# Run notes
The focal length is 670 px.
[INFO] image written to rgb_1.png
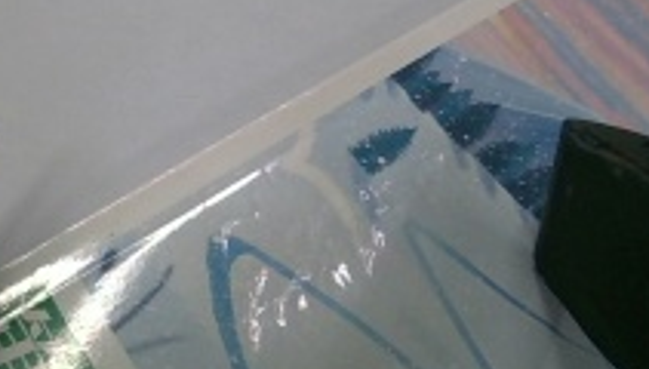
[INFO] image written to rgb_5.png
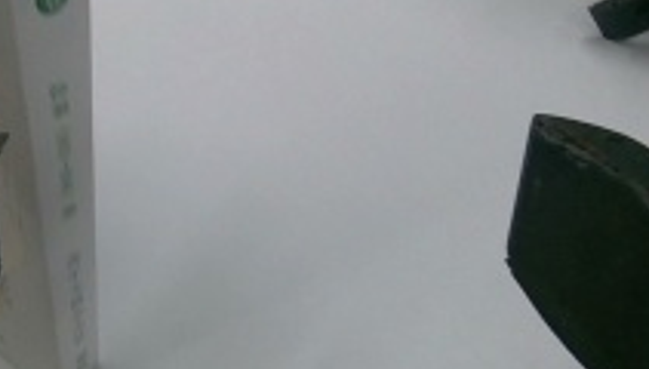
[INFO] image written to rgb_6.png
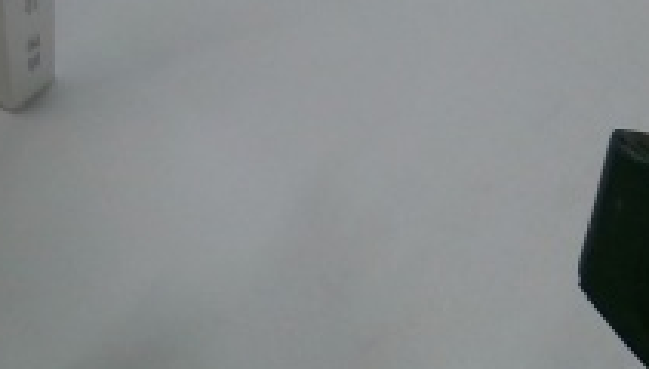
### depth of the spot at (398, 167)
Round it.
0.18 m

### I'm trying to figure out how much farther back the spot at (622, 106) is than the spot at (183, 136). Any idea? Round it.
0.04 m

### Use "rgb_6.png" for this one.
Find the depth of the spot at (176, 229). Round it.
0.16 m

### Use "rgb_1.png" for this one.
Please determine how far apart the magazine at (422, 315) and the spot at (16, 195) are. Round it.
0.07 m

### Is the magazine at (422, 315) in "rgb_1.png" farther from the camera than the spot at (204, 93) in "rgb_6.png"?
No

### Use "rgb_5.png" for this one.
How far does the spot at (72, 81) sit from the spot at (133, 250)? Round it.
0.12 m

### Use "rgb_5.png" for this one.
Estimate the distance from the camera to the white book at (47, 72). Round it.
0.12 m

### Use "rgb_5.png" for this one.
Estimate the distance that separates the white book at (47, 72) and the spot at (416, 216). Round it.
0.18 m

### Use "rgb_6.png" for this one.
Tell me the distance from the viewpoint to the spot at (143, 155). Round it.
0.17 m

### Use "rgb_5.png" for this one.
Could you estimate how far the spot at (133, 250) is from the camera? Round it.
0.24 m

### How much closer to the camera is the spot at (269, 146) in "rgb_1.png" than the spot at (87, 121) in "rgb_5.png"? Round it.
0.02 m

